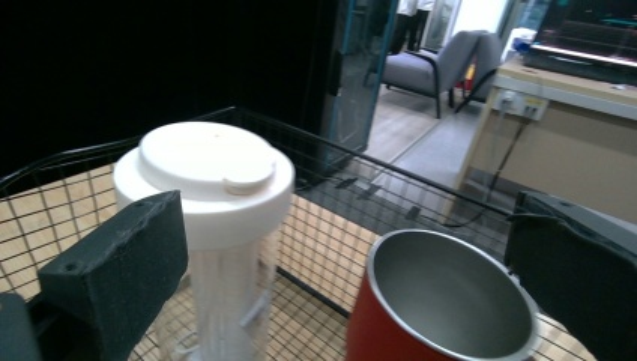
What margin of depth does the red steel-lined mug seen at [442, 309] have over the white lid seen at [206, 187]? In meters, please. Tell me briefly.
0.08 m, approximately.
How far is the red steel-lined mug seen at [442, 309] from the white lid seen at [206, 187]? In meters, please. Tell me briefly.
Just about 0.17 m.
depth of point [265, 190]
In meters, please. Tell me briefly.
Depth: 0.15 m.
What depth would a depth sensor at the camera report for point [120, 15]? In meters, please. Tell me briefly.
1.02 m.
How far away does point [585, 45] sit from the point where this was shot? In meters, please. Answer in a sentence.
The depth is 1.37 m.
